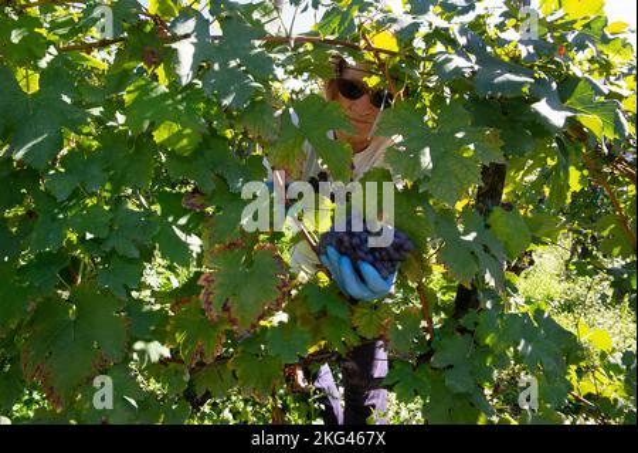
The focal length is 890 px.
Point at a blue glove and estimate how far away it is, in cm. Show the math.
Location: (353, 280)
Opposite edges: (319, 257), (387, 293)
Size in the image = √((387 − 319)² + (293 − 257)²) = 77 px
Actual size ≈ 13.6 cm
Distance = focal length × actual size / size in the image = 890 × 13.6 / 77 = 157.2 cm
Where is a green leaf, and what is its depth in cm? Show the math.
Location: (73, 341)
Opposite edges: (40, 381), (109, 297)
Size in the image = √((109 − 40)² + (381 − 297)²) = 109 px
Actual size ≈ 19.0 cm
Distance = focal length × actual size / size in the image = 890 × 19.0 / 109 = 155.1 cm
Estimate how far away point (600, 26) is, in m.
1.535
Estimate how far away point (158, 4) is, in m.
1.578
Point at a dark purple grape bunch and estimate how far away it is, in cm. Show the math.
Location: (365, 252)
Opposite edges: (321, 239), (406, 256)
Size in the image = √((406 − 321)² + (256 − 239)²) = 87 px
Actual size ≈ 15.1 cm
Distance = focal length × actual size / size in the image = 890 × 15.1 / 87 = 154.5 cm
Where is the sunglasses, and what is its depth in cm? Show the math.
Location: (362, 90)
Opposite edges: (338, 84), (392, 101)
Size in the image = √((392 − 338)² + (101 − 84)²) = 57 px
Actual size ≈ 12.7 cm
Distance = focal length × actual size / size in the image = 890 × 12.7 / 57 = 198.3 cm
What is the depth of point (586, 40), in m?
1.504
